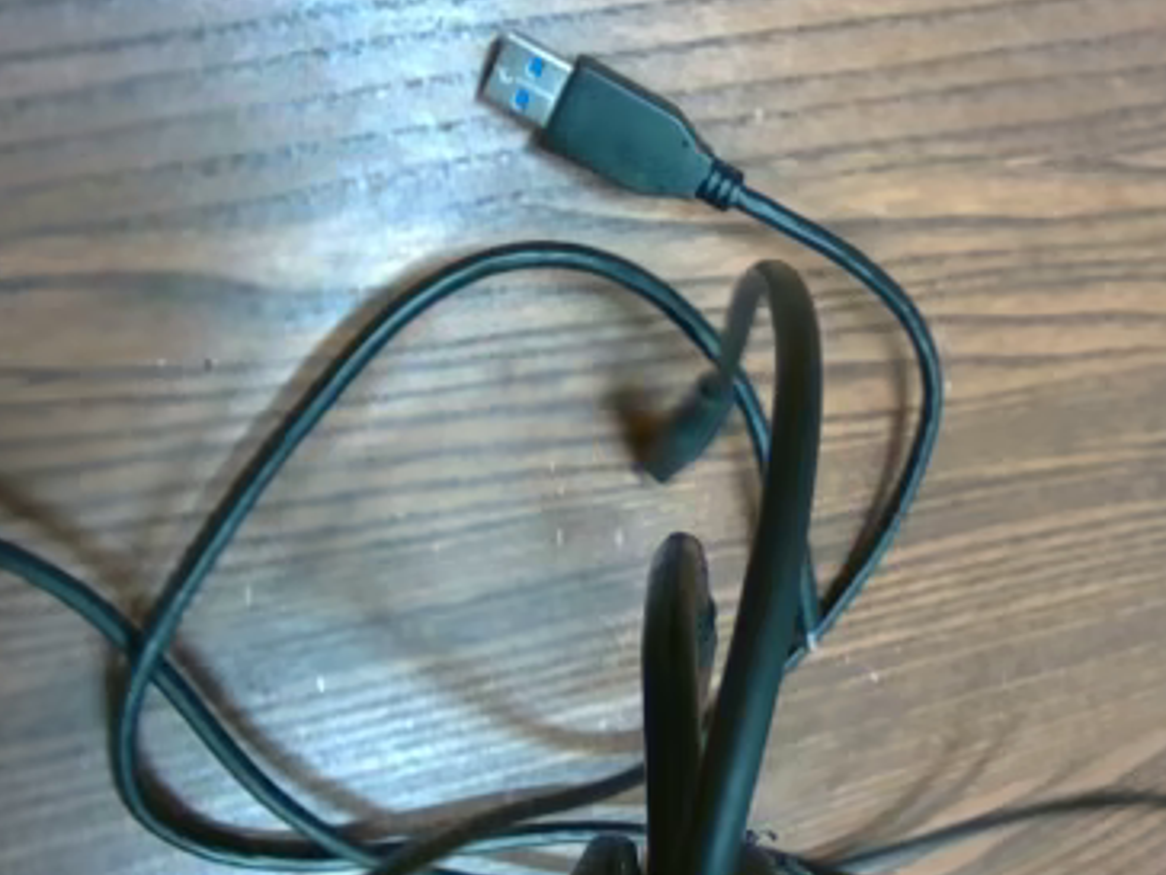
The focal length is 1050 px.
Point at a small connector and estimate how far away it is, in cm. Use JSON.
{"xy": [613, 126], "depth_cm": 18.4}
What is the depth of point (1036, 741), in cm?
28.7
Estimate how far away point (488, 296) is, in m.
0.191
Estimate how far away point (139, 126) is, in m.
0.161
